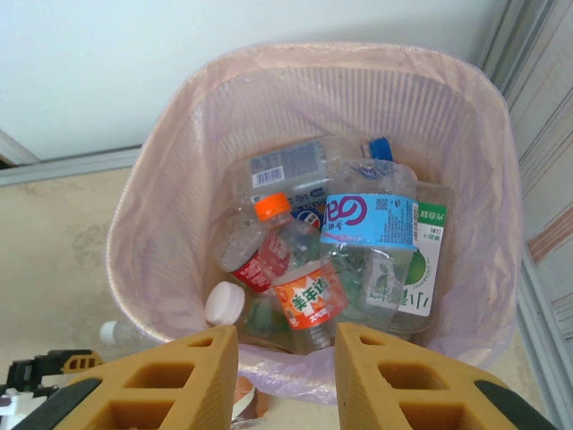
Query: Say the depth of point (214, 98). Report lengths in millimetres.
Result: Approximately 310 mm.
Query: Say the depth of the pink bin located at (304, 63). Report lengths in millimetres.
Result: Approximately 296 mm.
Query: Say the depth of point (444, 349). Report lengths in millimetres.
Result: Approximately 179 mm.
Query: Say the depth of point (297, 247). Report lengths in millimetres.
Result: Approximately 308 mm.
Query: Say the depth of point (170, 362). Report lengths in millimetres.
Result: Approximately 72 mm.
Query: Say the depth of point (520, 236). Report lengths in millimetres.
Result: Approximately 183 mm.
